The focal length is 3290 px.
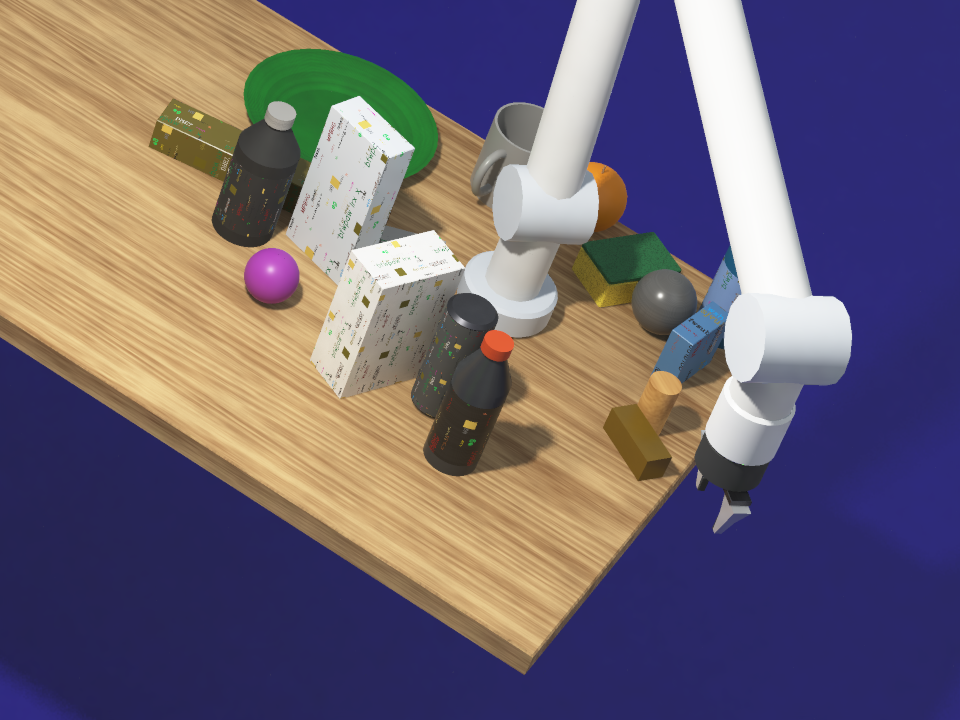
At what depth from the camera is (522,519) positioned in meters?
3.254

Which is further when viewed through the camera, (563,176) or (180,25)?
(180,25)

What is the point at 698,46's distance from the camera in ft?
9.863

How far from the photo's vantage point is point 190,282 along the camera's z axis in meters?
3.354

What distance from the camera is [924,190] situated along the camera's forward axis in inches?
204.22

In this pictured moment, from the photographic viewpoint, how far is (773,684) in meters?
4.294

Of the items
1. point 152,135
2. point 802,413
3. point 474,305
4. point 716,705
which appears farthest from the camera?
point 802,413

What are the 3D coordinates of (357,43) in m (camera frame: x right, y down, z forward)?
(-0.186, -0.482, 5.010)

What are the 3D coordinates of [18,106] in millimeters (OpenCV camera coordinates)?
(-487, -267, 3470)

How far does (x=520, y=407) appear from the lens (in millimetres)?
3371

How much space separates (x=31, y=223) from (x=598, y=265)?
607 mm

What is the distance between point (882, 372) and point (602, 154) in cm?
54.9

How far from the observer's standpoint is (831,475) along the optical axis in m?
4.627

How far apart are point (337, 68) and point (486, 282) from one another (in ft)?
1.198

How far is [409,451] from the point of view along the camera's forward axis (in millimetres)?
3274

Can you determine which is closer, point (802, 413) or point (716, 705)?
point (716, 705)

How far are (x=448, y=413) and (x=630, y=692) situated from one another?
3.512ft
